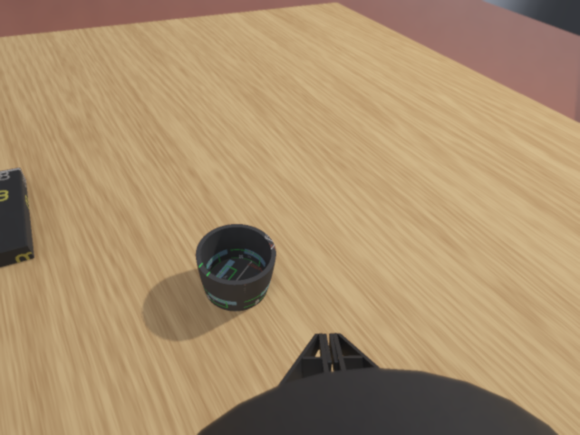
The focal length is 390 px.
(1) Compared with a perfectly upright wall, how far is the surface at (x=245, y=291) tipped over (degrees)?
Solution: 4 deg.
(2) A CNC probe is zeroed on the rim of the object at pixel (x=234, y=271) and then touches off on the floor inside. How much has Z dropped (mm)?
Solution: 24 mm.
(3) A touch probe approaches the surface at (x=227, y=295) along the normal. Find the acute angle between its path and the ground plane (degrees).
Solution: 5 deg.
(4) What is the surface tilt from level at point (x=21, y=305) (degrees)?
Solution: 0 deg.
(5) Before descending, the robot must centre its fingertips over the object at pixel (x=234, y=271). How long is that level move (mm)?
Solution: 71 mm.
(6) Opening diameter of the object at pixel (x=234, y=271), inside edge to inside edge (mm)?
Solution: 37 mm.
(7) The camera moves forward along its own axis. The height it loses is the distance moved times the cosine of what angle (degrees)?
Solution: 46 deg.
